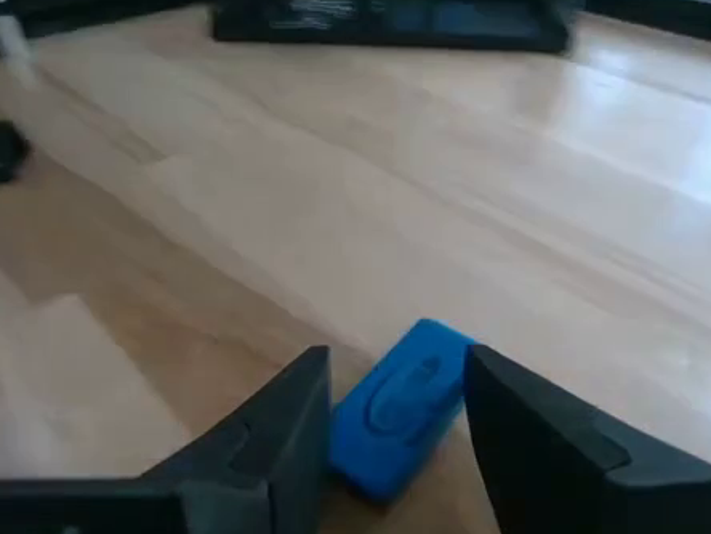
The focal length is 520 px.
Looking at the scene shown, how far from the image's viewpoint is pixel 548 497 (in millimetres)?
69

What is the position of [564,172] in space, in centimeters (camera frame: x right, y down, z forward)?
(7.6, -3.4, 18.8)

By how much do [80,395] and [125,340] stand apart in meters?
0.02

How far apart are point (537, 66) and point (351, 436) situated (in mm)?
236

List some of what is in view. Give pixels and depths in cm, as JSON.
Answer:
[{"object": "blue eraser", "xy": [397, 406], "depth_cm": 10.4}]

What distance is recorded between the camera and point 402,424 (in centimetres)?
10.1

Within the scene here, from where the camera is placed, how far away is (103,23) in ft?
0.98

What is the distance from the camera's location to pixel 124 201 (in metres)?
0.17

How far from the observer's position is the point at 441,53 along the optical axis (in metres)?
0.28

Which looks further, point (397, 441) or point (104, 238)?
point (104, 238)

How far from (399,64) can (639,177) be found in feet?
0.42

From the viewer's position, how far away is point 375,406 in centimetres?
10.4

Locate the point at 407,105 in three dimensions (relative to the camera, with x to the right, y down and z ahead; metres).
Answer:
(0.023, -0.070, 0.228)

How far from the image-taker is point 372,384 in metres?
0.11

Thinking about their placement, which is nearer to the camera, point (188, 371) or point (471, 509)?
point (471, 509)

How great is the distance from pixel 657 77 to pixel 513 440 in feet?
0.83

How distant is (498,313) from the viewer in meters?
0.13
